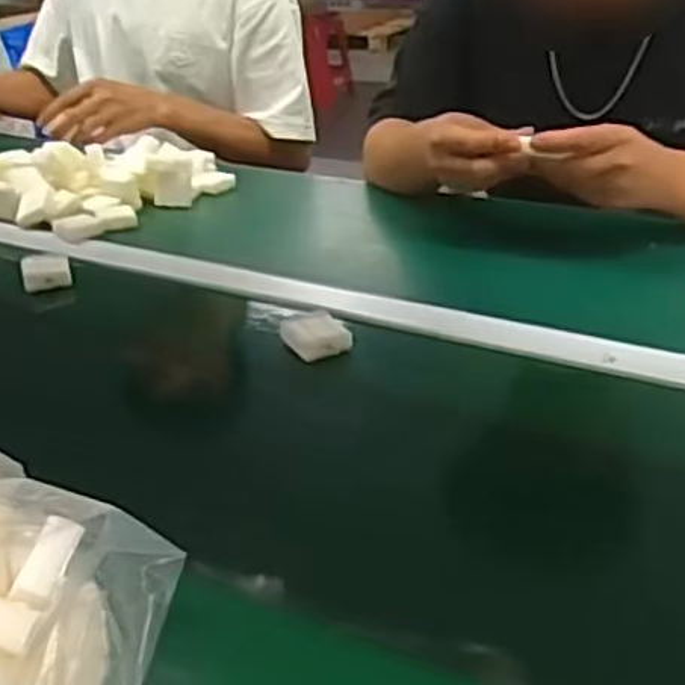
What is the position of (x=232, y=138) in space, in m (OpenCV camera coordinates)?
(-0.144, -0.268, 1.244)

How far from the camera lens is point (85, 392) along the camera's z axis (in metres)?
1.598

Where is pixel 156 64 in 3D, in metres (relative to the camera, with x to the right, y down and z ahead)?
(-0.250, -0.375, 1.280)

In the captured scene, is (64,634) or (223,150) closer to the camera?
(64,634)

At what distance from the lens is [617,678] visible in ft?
3.425

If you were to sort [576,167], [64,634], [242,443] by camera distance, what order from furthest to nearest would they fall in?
[242,443]
[576,167]
[64,634]

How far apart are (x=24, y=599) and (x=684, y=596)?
2.668ft

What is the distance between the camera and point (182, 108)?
121.7 centimetres

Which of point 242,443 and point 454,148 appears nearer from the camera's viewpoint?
point 454,148

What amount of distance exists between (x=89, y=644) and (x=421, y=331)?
0.402 m

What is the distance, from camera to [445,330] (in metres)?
0.753

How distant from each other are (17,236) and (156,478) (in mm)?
669

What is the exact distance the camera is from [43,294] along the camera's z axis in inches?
34.36

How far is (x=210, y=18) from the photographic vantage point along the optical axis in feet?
4.114

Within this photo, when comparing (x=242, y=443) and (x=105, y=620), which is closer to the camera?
(x=105, y=620)

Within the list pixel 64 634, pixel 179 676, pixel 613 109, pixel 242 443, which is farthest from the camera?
pixel 242 443

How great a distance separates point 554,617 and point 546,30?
2.124 feet

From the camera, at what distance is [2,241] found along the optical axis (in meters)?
1.013

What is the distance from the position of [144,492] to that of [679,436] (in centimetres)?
89.8

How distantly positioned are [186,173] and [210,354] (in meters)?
0.532

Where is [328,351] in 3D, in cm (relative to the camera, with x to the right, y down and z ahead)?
(-1.0, 0.7, 72.8)

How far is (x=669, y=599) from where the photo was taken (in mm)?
1034

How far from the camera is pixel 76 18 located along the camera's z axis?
4.421 feet
